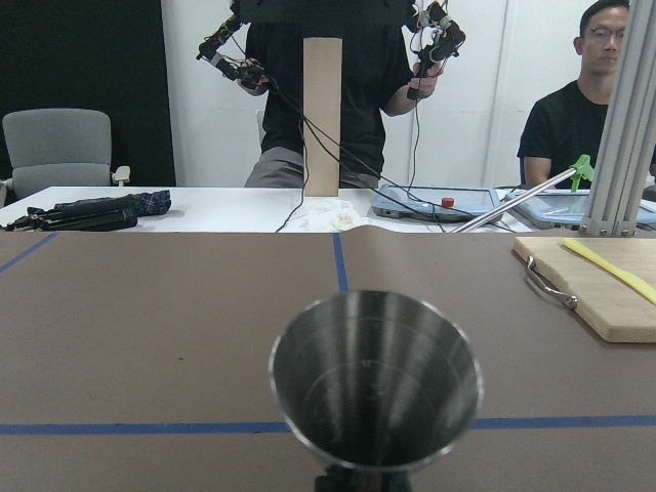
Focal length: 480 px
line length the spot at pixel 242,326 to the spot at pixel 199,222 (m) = 0.66
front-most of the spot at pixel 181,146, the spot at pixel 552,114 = spot at pixel 552,114
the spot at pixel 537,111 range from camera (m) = 1.81
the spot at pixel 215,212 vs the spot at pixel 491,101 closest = spot at pixel 215,212
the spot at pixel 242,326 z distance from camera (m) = 0.45
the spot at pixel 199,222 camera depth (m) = 1.06
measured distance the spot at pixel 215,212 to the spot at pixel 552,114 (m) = 1.33
